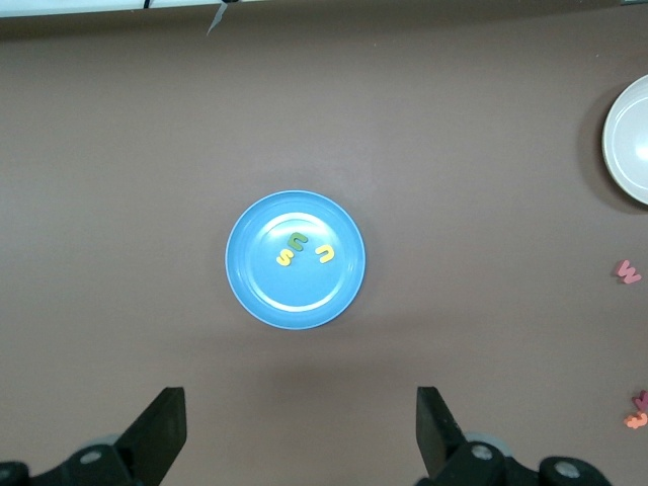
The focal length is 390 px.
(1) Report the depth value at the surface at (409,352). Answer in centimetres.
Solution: 58.0 cm
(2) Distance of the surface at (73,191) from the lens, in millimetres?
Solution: 576 mm
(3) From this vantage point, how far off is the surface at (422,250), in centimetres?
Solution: 57.8 cm
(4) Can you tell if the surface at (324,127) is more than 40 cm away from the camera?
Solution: Yes
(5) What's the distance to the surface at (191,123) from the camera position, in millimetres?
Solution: 575 mm
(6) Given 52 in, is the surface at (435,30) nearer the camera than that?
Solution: Yes
